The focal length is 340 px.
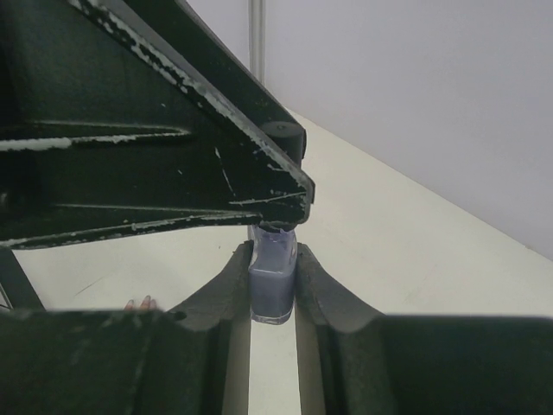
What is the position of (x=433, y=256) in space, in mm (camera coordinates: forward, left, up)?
(621, -289, -82)

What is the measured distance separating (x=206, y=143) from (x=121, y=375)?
63mm

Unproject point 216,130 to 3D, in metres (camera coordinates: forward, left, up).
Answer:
(0.084, 0.015, 0.020)

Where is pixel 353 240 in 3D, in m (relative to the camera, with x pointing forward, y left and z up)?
(0.638, -0.144, -0.055)

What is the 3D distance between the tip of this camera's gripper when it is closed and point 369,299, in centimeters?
45.5

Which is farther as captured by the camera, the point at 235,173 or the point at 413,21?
the point at 413,21

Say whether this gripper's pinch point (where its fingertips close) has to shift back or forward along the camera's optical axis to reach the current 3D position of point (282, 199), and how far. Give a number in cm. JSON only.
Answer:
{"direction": "back", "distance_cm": 5.1}

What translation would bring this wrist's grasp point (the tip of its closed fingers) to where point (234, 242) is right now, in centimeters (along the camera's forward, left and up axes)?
(47.2, 7.8, -3.9)

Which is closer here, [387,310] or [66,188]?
[66,188]

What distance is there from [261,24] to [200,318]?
0.905 m

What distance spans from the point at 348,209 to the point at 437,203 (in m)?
0.196

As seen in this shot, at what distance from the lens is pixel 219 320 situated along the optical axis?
69 mm

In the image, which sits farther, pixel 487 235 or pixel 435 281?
pixel 487 235

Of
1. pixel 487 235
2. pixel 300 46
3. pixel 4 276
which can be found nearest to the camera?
pixel 4 276

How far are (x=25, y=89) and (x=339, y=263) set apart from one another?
0.566 metres

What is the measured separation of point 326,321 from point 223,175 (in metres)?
0.046

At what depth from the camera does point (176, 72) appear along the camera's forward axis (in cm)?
7.6

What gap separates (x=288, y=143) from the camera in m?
0.097

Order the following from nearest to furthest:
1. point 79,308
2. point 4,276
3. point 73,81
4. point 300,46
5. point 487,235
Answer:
point 73,81 → point 79,308 → point 4,276 → point 487,235 → point 300,46

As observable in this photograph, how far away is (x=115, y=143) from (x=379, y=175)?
28.98 inches

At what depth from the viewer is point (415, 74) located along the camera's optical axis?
2.063 feet

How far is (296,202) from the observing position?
0.101 metres

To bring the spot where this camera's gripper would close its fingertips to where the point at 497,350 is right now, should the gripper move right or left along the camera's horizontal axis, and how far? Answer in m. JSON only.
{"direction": "right", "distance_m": 0.023}

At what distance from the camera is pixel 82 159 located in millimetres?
82

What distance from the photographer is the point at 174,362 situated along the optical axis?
3.1 centimetres

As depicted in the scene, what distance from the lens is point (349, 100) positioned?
2.522ft

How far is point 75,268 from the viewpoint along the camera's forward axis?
571mm
